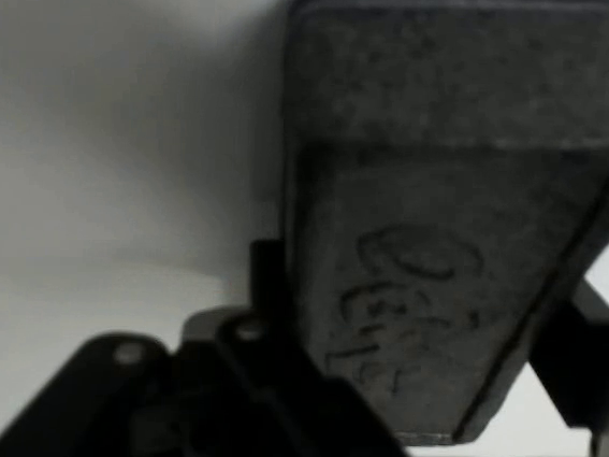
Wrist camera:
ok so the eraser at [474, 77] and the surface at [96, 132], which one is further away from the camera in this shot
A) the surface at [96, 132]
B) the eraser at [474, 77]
A)
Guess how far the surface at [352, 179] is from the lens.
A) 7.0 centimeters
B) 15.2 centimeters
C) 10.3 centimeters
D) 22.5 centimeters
C)
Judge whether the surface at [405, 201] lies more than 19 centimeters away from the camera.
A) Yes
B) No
B)
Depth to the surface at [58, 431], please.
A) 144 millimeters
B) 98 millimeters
B)
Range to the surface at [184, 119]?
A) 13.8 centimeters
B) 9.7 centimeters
A)
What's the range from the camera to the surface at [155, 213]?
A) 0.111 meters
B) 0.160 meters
B)
